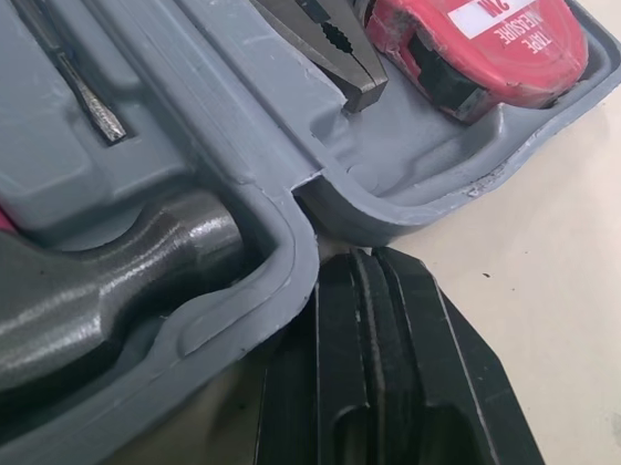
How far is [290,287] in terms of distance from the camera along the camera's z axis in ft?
0.229

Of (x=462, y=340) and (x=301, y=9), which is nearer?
(x=462, y=340)

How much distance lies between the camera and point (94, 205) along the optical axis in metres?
0.079

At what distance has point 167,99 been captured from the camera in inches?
3.38

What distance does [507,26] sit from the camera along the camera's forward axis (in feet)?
0.381

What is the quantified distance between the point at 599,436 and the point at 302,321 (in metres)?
0.078

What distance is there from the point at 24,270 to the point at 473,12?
0.119 m

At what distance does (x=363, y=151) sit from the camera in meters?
0.109

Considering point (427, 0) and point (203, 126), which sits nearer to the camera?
point (203, 126)

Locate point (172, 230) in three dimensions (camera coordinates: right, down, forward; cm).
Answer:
(-2.3, 0.0, 7.2)

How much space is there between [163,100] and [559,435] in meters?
0.110

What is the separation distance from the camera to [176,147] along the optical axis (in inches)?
3.40

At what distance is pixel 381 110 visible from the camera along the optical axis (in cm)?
11.7

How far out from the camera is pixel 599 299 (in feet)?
0.373

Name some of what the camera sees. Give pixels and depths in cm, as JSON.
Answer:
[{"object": "hammer", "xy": [105, 260], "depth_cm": 6.9}, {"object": "tool case", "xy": [228, 107], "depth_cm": 8.8}]

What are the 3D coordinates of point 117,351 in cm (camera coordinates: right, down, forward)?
(-2.9, 1.8, 6.6)

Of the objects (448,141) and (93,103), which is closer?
(93,103)
